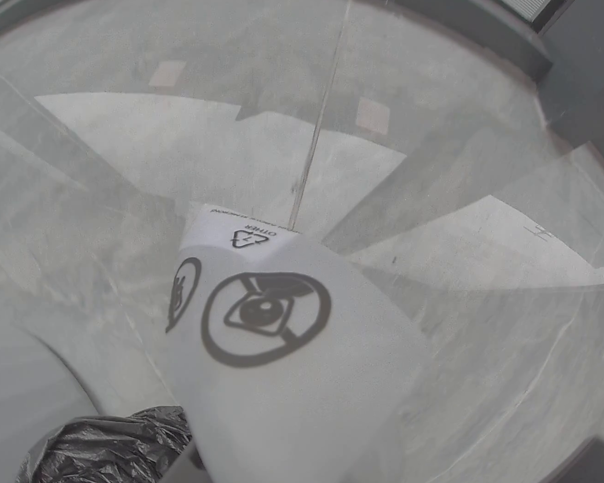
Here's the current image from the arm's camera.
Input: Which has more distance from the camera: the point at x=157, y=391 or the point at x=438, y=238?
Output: the point at x=438, y=238
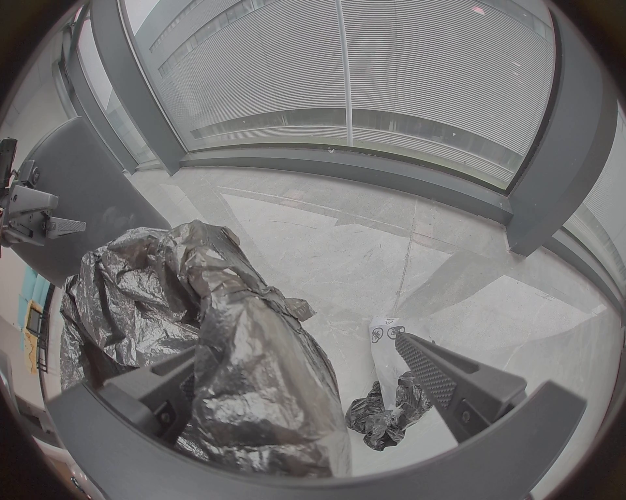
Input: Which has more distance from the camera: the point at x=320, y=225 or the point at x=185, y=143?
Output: the point at x=185, y=143
